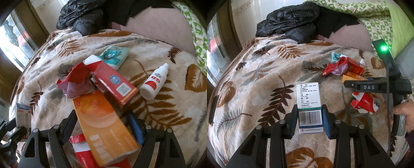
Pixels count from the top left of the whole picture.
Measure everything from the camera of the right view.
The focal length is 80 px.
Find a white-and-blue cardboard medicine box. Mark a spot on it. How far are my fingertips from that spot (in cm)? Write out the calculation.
Where the fingertips would meet: pixel (310, 106), depth ≈ 13.1 cm
White-and-blue cardboard medicine box: pixel (309, 102), depth ≈ 11.1 cm
Forward = object depth - fingertip depth = 11.1 - 13.1 = -2.0 cm
Right of the fingertips ≈ -0.1 cm
Down from the fingertips ≈ -1.2 cm
Total distance = √(forward² + right² + down²) = √((-2.0)² + (-0.1)² + (-1.2)²) = 2.3 cm
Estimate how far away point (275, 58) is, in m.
0.32
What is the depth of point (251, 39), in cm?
43.7
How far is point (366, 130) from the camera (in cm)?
5.3
